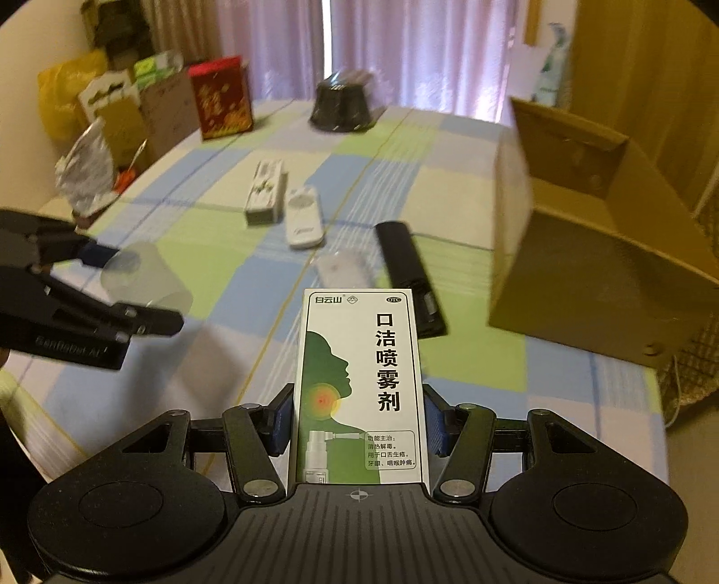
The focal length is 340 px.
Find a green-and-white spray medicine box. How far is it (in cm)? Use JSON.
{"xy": [360, 431], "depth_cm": 11.6}
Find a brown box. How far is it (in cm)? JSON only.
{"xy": [605, 264], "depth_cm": 19.5}
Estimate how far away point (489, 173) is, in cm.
46.4
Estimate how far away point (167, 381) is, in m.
0.253
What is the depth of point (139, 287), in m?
0.183
